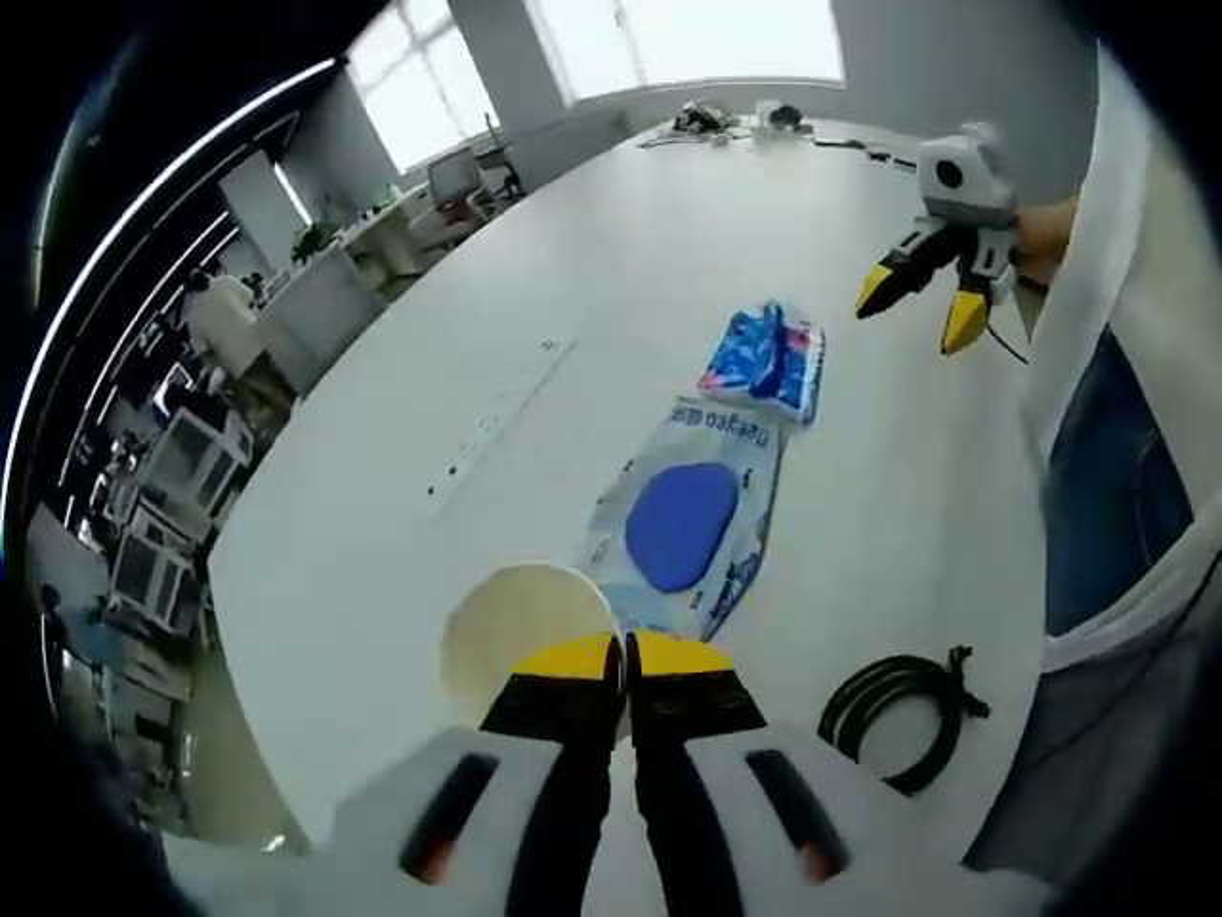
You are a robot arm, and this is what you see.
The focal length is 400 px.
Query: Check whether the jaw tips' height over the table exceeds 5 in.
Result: yes
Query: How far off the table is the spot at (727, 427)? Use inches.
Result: approx. 0.7 in
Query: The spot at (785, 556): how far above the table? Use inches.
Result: approx. 0.0 in
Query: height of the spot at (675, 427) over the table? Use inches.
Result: approx. 0.6 in
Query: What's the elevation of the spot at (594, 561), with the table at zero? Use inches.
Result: approx. 0.7 in
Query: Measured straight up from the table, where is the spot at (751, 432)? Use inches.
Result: approx. 0.7 in
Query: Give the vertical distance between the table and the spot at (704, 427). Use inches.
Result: approx. 0.6 in
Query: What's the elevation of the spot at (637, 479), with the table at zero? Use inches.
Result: approx. 0.6 in
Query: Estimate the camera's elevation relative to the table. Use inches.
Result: approx. 11.3 in
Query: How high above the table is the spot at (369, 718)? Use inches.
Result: approx. 0.0 in
